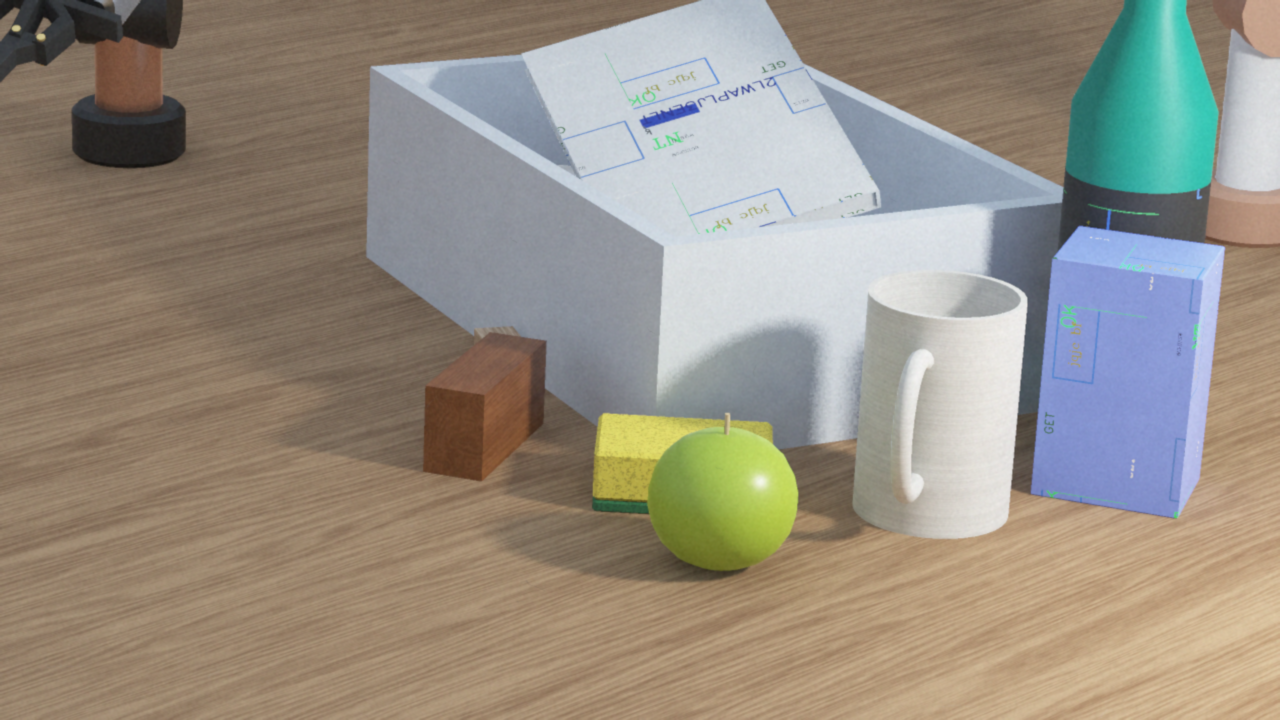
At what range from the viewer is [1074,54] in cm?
259.9

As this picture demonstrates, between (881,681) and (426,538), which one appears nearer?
(881,681)

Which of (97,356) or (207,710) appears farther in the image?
(97,356)

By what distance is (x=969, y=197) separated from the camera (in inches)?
73.23

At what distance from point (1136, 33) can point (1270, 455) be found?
0.811 ft

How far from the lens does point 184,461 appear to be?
1.680 meters

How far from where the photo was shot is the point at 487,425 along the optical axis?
5.473 feet

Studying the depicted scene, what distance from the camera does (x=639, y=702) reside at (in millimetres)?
1434

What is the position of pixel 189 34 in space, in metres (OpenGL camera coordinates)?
(-0.346, 0.250, -2.527)

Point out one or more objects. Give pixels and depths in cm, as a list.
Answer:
- block [484,406]: 165.9 cm
- mug [938,403]: 160.5 cm

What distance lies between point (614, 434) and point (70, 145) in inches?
27.64

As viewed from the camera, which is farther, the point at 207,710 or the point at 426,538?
the point at 426,538

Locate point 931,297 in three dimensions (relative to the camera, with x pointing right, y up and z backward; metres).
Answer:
(0.148, 0.032, -1.666)

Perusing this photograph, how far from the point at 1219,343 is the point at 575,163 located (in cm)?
40.0

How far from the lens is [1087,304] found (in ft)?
5.411

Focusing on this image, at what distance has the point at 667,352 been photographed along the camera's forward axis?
1.684m

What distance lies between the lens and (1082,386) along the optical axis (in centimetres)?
166.3

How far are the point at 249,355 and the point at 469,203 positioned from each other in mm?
153
